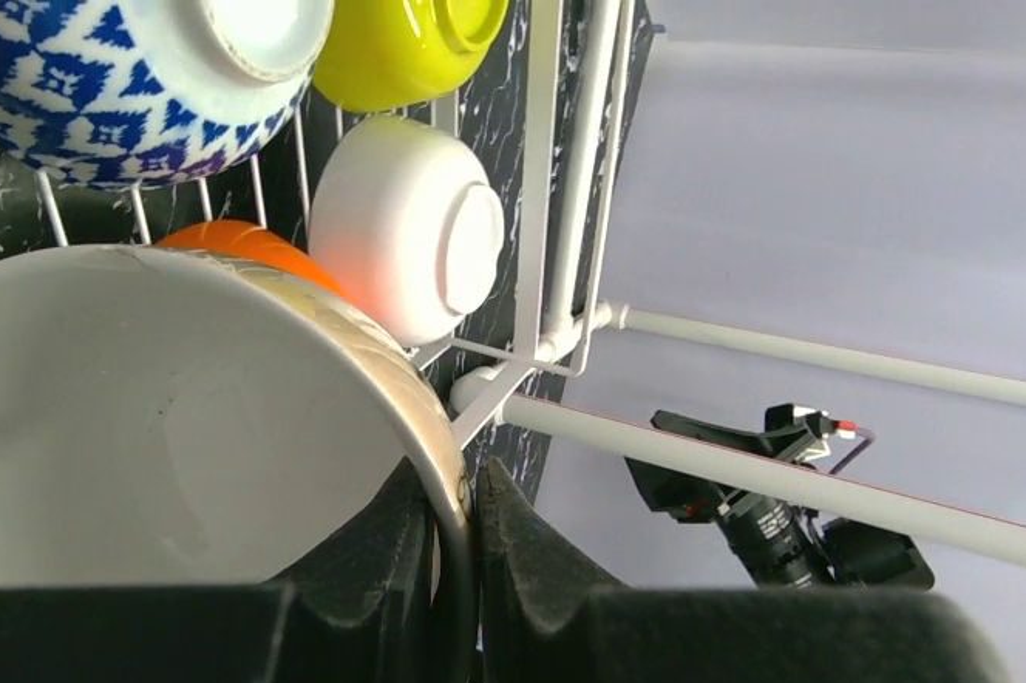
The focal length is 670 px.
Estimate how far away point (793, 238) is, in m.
0.82
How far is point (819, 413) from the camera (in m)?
0.58
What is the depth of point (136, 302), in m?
0.14
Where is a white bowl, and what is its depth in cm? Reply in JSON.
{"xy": [405, 223], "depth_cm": 27.2}
